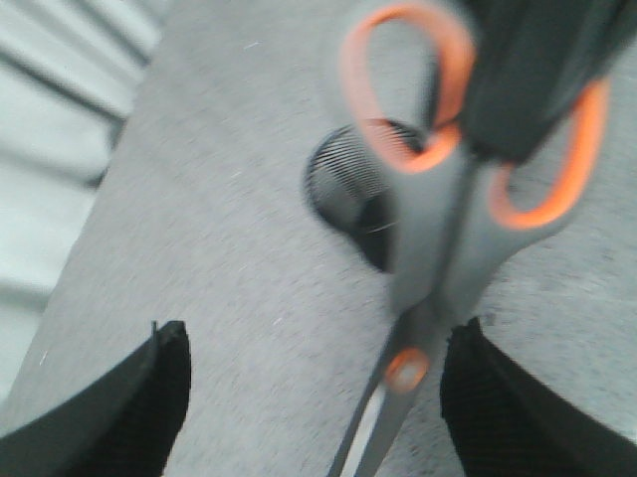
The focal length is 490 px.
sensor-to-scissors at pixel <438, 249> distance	5.8 inches
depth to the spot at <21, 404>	18.9 inches
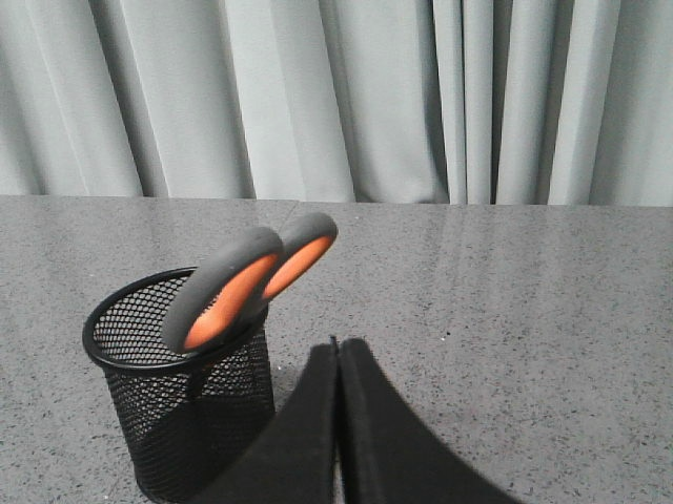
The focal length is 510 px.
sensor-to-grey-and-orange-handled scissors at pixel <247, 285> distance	7.5 inches
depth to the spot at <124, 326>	10.9 inches
